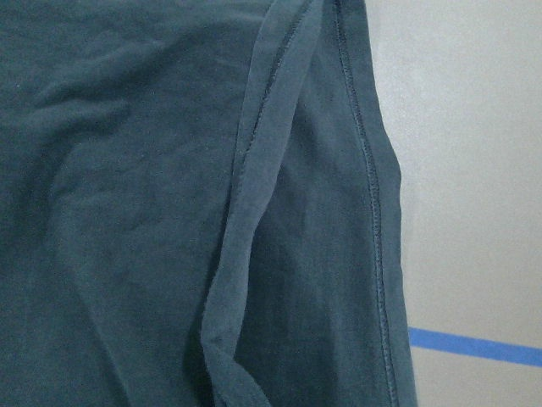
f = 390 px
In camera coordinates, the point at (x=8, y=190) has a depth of 207 millimetres.
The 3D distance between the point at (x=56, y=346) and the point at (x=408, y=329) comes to 181 millimetres.
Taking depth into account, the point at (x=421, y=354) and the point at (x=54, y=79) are 256 millimetres apart.
